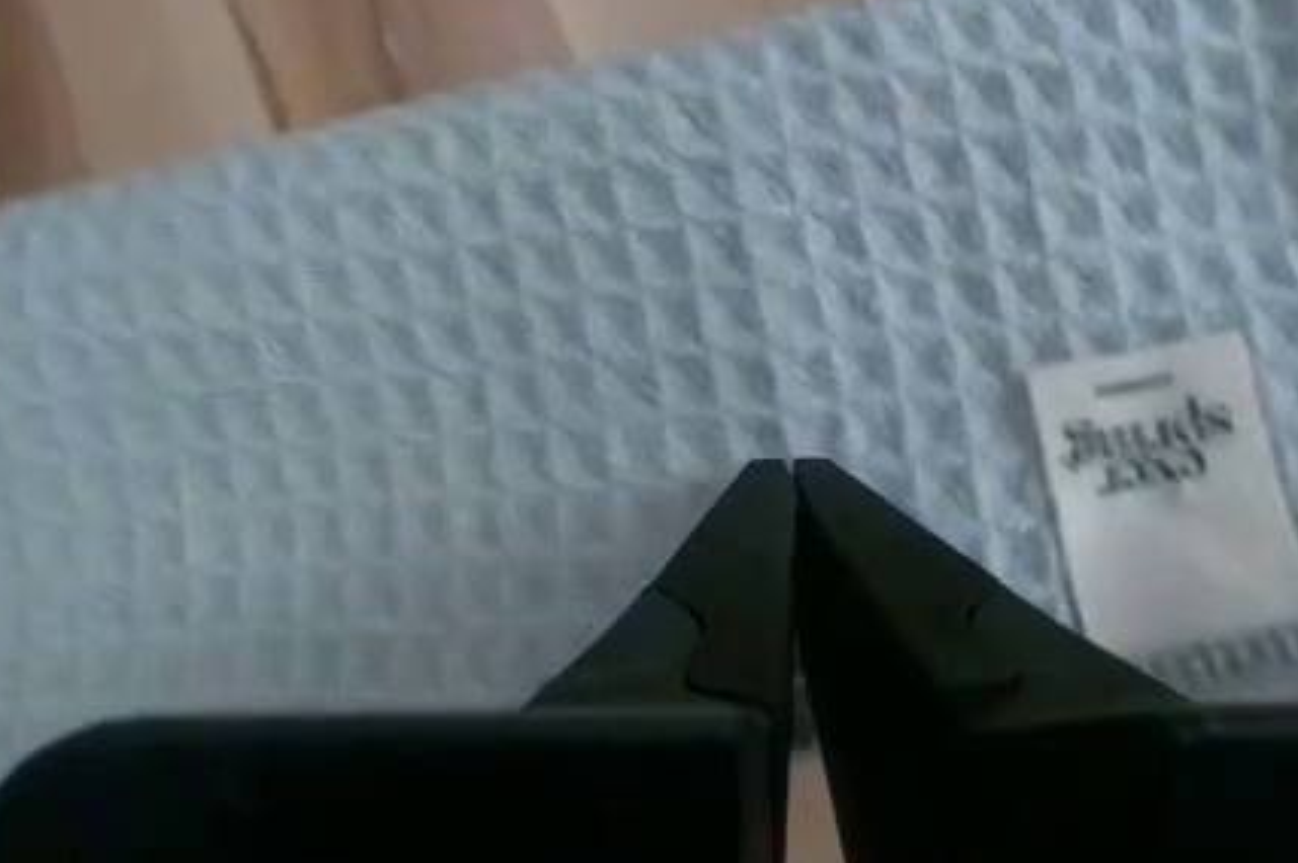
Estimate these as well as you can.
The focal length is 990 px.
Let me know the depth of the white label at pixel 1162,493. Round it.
11cm
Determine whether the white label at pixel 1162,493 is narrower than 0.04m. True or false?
true
